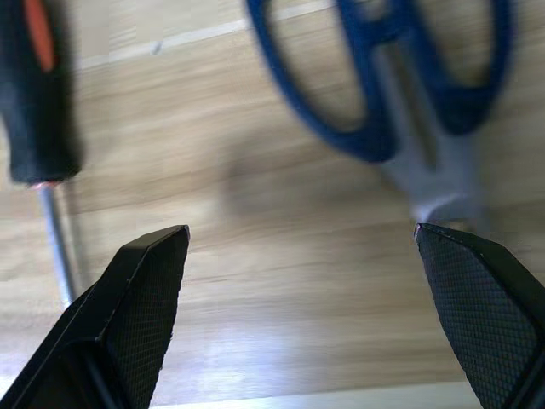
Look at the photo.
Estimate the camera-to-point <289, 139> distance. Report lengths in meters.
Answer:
0.122
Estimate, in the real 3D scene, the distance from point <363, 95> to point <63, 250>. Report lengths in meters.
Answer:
0.132
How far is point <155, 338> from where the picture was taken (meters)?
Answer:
0.074
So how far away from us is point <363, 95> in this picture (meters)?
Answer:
0.116
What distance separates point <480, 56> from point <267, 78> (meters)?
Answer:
0.072
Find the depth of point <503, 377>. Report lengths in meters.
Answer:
0.064
